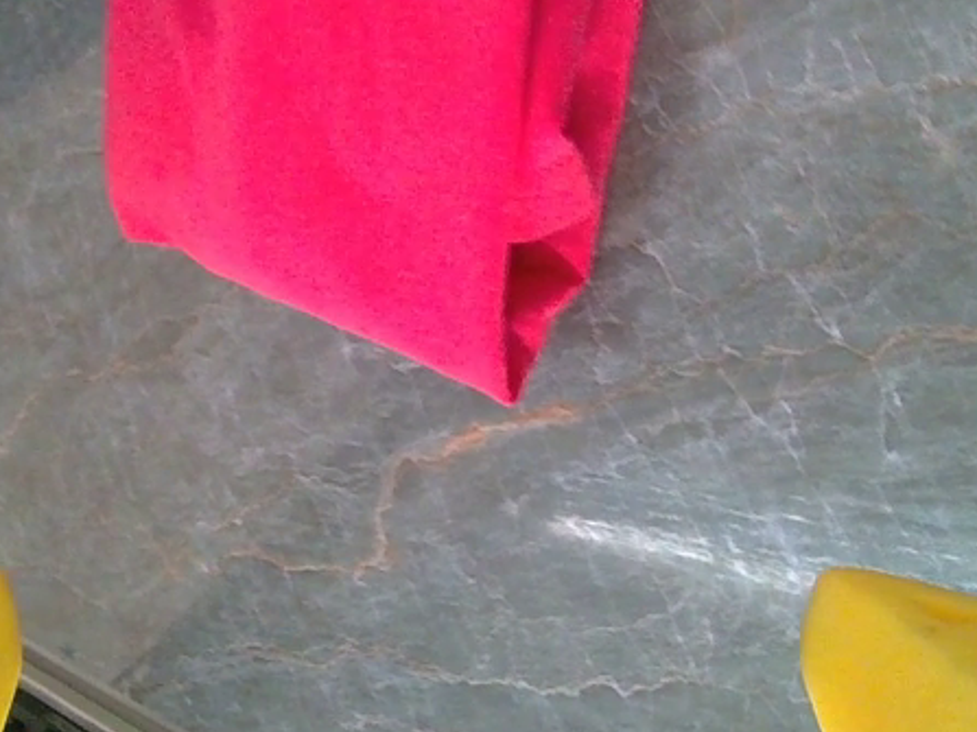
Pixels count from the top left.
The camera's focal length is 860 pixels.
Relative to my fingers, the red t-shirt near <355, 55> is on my left.
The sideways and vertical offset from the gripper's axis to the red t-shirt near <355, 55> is 1.4 cm left and 2.8 cm up.
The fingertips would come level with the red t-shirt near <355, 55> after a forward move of 16.4 cm.
